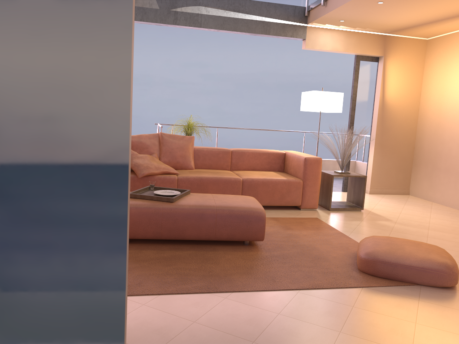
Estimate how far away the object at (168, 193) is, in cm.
357.3
